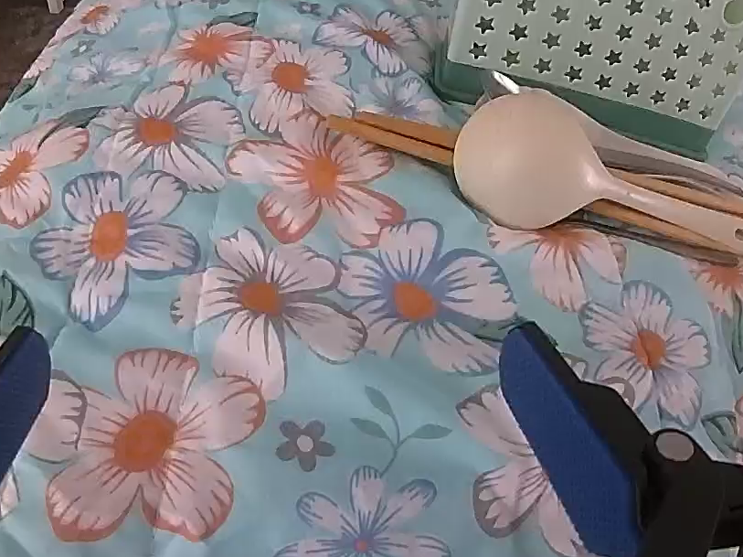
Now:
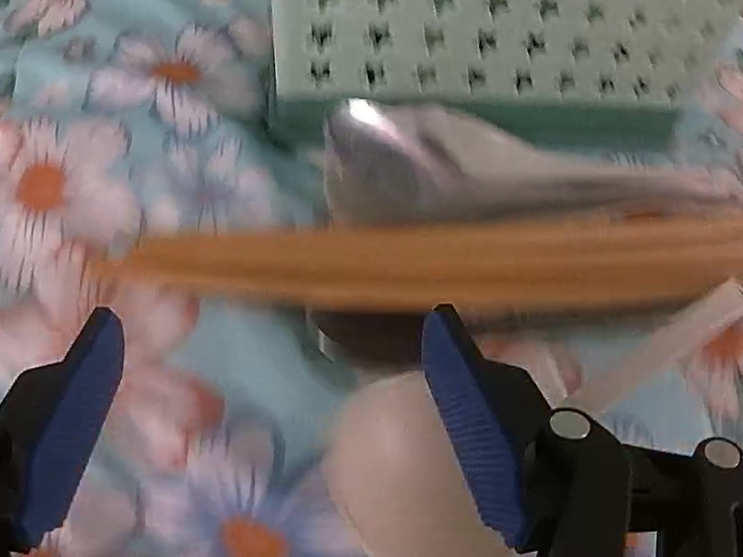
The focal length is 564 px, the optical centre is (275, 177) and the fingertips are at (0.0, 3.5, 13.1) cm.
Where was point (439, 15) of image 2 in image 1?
[557, 25]
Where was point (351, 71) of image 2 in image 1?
[497, 53]
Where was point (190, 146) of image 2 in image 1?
[388, 78]
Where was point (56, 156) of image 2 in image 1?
[300, 61]
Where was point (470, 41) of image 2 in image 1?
[574, 48]
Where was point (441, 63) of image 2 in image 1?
[554, 59]
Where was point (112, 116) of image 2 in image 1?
[337, 49]
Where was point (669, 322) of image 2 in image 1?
[687, 247]
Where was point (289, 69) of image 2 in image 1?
[460, 43]
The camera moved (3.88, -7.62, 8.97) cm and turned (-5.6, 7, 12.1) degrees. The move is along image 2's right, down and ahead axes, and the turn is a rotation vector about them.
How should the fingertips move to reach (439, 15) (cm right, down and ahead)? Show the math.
In image 1: (557, 25)
Lens distortion: too large to triangulate
Depth ~ 16.9 cm
Right of the camera ~ 5.2 cm
Down from the camera ~ -5.2 cm
From the fingertips = (right, down, depth) - fingertips = (5.2, -5.2, 16.9) - (0.0, 3.5, 13.1) = (5.2, -8.7, 3.8) cm
Between the fingers? no
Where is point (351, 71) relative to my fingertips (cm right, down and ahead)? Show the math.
In image 1: (497, 53)
Lens distortion: too large to triangulate
Depth ~ 19.0 cm
Right of the camera = (x - centre x) * depth / focal length = (351 - 275) * 19.0 / 564 = 2.6 cm
Down from the camera = (y - centre y) * depth / focal length = (71 - 177) * 19.0 / 564 = -3.6 cm
From the fingertips = (right, down, depth) - fingertips = (2.6, -3.6, 19.0) - (0.0, 3.5, 13.1) = (2.6, -7.1, 5.9) cm
Between the fingers? no
